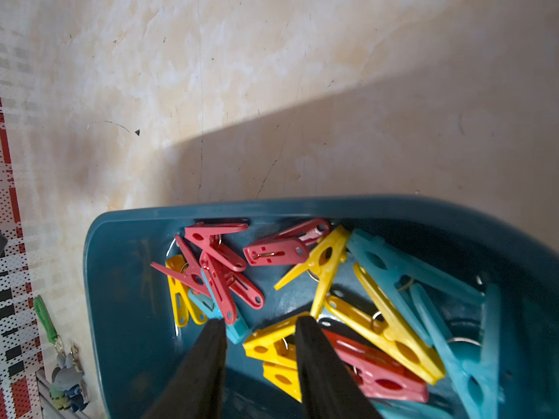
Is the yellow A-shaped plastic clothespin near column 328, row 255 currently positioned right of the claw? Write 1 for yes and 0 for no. 1
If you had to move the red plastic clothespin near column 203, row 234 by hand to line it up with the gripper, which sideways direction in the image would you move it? Right.
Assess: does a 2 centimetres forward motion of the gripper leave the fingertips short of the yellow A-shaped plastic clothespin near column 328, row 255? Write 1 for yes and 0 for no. 1
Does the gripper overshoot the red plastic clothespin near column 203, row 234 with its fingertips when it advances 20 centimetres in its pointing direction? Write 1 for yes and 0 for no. 1
